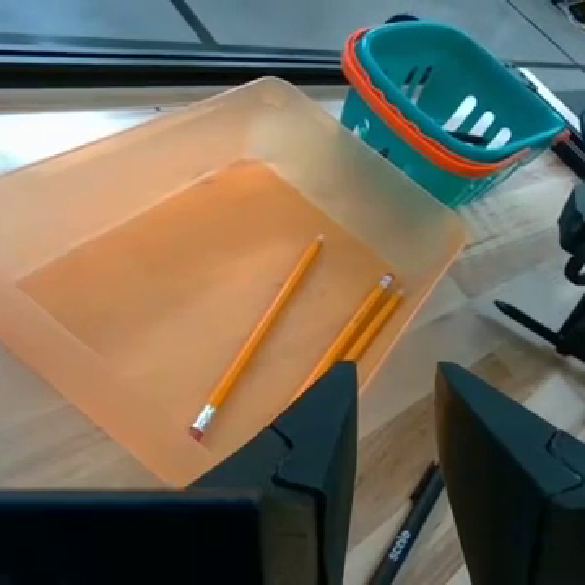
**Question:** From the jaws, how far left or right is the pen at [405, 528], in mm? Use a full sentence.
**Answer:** The TCP must translate sideways to align with the pen at [405, 528], by 16 mm to the right.

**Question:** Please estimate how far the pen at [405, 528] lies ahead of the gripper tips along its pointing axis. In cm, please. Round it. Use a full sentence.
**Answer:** The approach depth from the fingertips to the pen at [405, 528] is about 13 cm.

